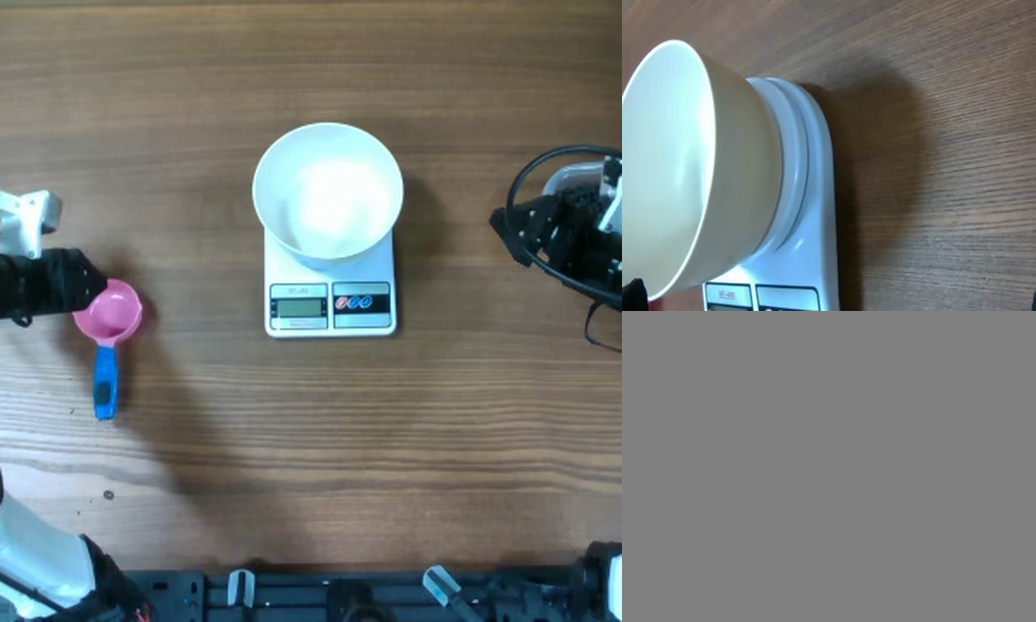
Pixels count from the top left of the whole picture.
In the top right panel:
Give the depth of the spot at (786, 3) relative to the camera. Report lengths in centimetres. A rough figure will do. 36 centimetres
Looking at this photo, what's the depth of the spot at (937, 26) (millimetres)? 248 millimetres
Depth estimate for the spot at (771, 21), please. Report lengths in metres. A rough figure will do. 0.37 metres
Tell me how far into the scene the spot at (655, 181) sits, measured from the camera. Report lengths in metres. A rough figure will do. 0.34 metres
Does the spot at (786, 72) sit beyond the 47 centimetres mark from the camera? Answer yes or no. no
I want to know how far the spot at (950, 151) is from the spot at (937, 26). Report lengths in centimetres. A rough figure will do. 8 centimetres
